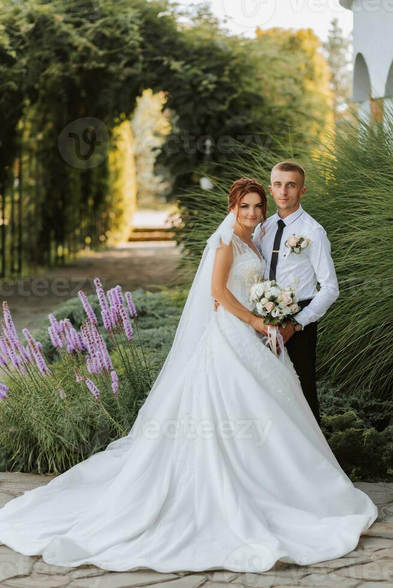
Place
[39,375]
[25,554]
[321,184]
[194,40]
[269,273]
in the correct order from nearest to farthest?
[25,554] < [269,273] < [39,375] < [321,184] < [194,40]

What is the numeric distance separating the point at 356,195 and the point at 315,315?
1.79 meters

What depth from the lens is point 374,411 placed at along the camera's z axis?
4.59 m

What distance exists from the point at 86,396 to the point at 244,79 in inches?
241

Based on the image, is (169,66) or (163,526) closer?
(163,526)

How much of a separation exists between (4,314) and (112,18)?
6.22 meters

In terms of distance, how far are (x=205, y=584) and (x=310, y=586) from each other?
41cm

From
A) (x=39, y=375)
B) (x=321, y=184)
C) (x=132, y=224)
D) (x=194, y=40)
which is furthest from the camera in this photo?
(x=132, y=224)

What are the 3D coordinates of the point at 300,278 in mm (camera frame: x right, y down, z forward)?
(513, -75, 3541)

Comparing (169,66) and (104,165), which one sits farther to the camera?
(104,165)

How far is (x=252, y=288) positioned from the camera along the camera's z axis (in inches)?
133

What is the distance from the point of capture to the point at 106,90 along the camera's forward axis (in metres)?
9.64

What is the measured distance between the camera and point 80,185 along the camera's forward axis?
47.6 feet

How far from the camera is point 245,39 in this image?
9461 millimetres

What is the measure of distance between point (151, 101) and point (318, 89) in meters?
18.3

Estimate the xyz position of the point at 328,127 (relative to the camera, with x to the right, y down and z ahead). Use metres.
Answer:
(1.21, -1.53, 6.62)

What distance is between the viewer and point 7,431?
13.5 ft

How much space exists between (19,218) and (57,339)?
7.42m

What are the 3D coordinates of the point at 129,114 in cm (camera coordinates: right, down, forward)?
(-99, -264, 1060)

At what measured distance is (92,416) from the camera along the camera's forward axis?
166 inches

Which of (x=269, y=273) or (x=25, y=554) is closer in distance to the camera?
(x=25, y=554)

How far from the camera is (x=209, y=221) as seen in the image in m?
5.78

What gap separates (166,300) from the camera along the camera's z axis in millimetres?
7285
